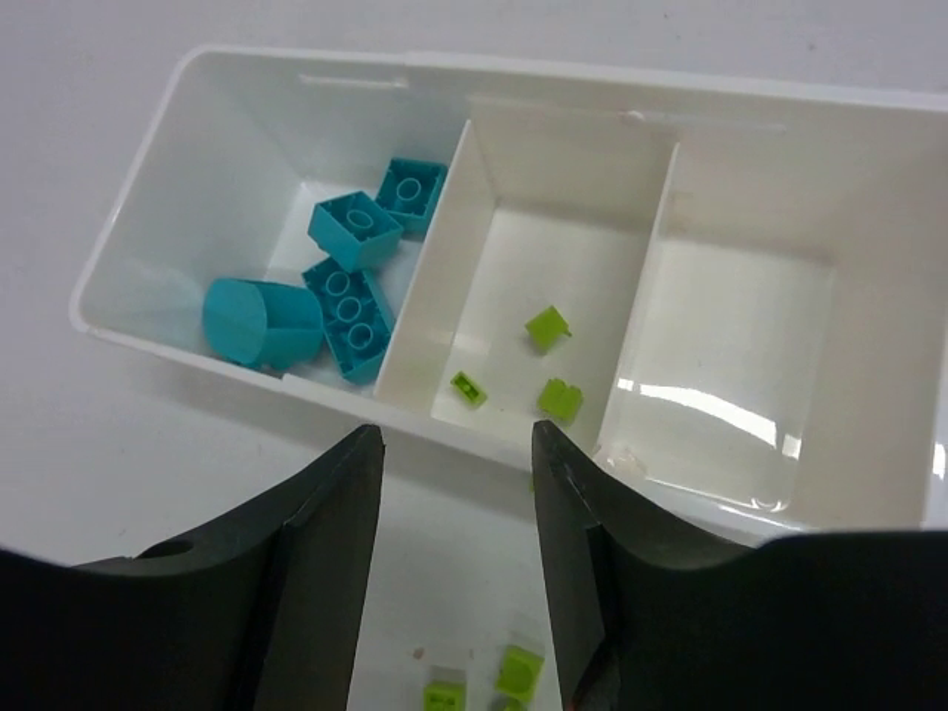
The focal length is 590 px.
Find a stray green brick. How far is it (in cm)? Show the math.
Position in the image: (522, 667)
Edges: (500, 668), (538, 680)
Span in pixels = sqrt((538 - 500)^2 + (680 - 668)^2) = 40 px
Physical span: about 1.7 cm
Depth = focal length * physical span / span in pixels = 590 * 1.7 / 40 = 25.1 cm
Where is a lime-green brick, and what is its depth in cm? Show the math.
Position in the image: (560, 399)
Edges: (542, 391), (578, 409)
Span in pixels = sqrt((578 - 542)^2 + (409 - 391)^2) = 40 px
Physical span: about 1.8 cm
Depth = focal length * physical span / span in pixels = 590 * 1.8 / 40 = 26.6 cm
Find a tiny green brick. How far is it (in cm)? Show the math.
Position in the image: (465, 385)
Edges: (455, 375), (482, 402)
Span in pixels = sqrt((482 - 455)^2 + (402 - 375)^2) = 38 px
Physical span: about 1.8 cm
Depth = focal length * physical span / span in pixels = 590 * 1.8 / 38 = 27.9 cm
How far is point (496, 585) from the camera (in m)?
0.26
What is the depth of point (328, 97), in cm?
26.8
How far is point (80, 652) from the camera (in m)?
0.04
